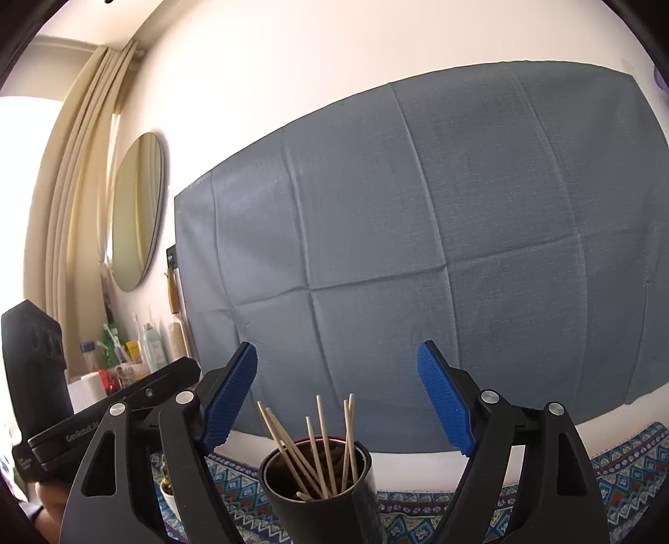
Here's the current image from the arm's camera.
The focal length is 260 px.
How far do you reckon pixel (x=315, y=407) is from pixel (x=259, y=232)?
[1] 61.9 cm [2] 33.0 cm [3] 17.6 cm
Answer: 2
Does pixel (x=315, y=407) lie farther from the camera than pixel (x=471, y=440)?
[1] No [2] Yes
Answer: 2
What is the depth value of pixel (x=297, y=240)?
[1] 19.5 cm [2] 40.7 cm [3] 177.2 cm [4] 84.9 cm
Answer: 2
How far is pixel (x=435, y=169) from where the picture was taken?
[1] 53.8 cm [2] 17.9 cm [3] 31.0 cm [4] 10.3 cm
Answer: 3
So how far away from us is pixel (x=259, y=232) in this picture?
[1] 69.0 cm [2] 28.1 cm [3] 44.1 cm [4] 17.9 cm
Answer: 3
